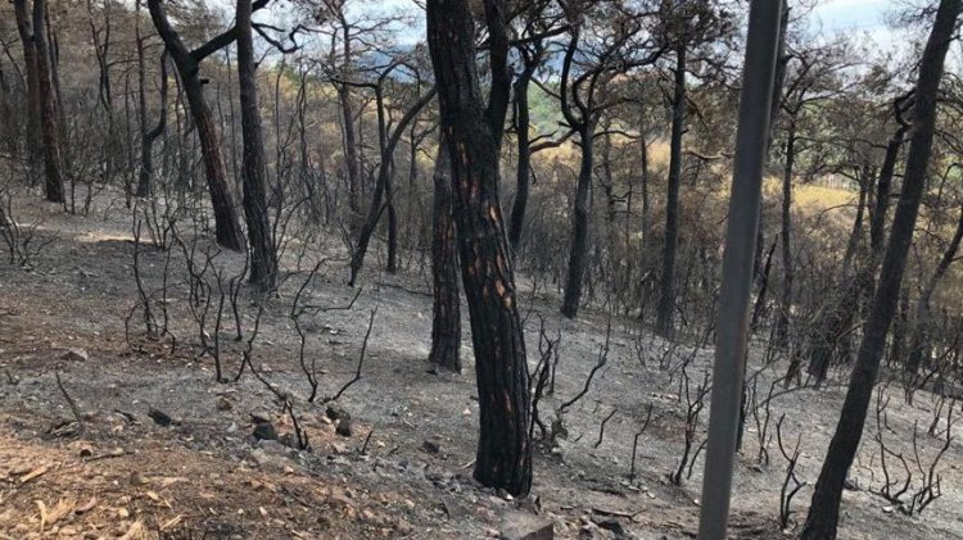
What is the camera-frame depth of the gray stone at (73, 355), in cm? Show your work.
Edges: (61, 355), (88, 357)
True size across the view ≈ 18.6 cm
Size in the image = √((88 − 61)² + (357 − 355)²) = 27 px
Focal length ≈ 730 px
Distance from the camera = focal length × true size / size in the image = 730 × 18.6 / 27 = 502.9 cm
